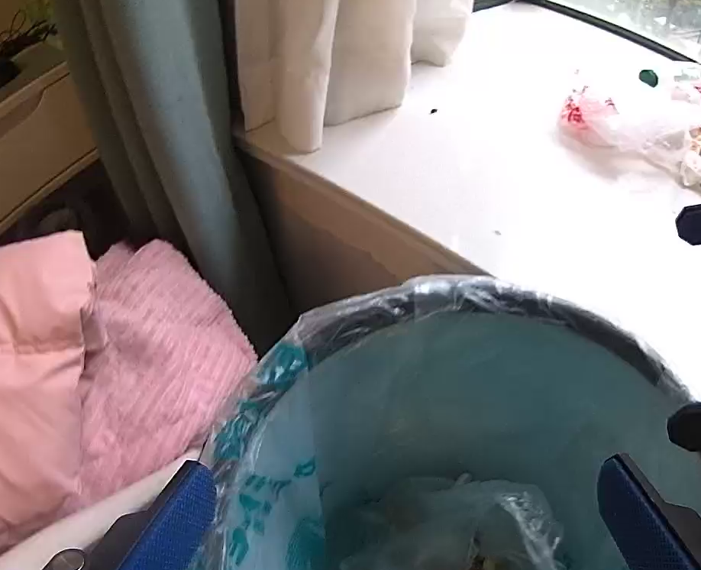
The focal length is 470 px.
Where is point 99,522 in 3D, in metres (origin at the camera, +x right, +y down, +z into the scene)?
(-0.135, 0.117, 0.196)

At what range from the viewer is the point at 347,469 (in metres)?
0.298

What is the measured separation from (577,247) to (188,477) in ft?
1.257

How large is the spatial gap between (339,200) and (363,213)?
0.035m

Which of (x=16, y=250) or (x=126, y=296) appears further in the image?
(x=126, y=296)

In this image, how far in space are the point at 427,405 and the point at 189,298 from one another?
0.275m

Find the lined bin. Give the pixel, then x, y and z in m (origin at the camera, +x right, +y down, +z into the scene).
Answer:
(661, 361), at (0.153, 0.035, 0.194)

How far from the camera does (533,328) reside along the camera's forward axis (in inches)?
9.02

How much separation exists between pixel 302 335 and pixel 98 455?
9.30 inches

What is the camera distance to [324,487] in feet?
0.947

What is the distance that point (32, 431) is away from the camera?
0.186m

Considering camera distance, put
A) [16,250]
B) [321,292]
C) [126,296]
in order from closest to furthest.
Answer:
[16,250]
[126,296]
[321,292]

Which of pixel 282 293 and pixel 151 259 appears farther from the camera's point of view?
pixel 282 293

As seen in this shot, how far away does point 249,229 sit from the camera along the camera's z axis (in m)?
0.615

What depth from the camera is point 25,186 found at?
484 millimetres

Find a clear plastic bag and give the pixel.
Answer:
(471,568)

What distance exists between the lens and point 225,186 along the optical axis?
0.520m

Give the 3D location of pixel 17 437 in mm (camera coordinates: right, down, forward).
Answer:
(-167, 68, 180)

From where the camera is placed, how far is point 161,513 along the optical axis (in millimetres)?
85
